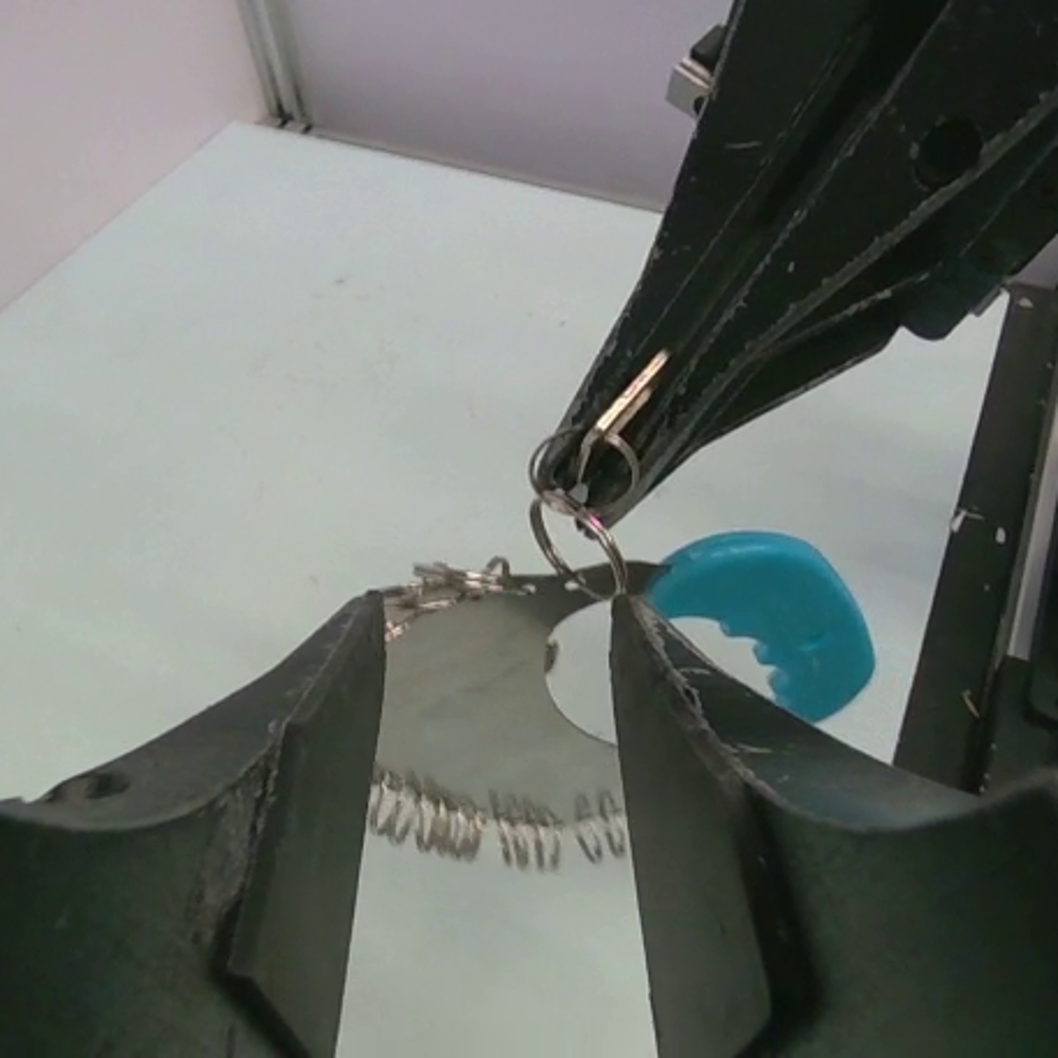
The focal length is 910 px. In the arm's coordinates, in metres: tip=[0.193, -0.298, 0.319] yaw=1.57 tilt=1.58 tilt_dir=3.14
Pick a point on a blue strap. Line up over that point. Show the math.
Blue strap: at (772, 593)
Going straight down, the gripper lands at: (550, 1009)
Gap right in the image ~ 0.057 m
Gap up in the image ~ 0.029 m
Image right, in the arm's axes = (cos(yaw), sin(yaw)) = (cos(1.57), sin(1.57)) = (0.001, 1.000)
Image up, in the arm's axes = (-sin(yaw), cos(yaw)) = (-1.000, 0.001)
Move = gap right * image right + gap up * image up = 0.057 * (0.001, 1.000) + 0.029 * (-1.000, 0.001) = (-0.029, 0.057) m
Target = tip + move = (0.193, -0.298) + (-0.029, 0.057) = (0.164, -0.241) m
Length of the move = sqrt((-0.029)**2 + 0.057**2) = 0.064 m
Lined up to begin with (within 0.02 m)? 0.064 >= 0.02, so no
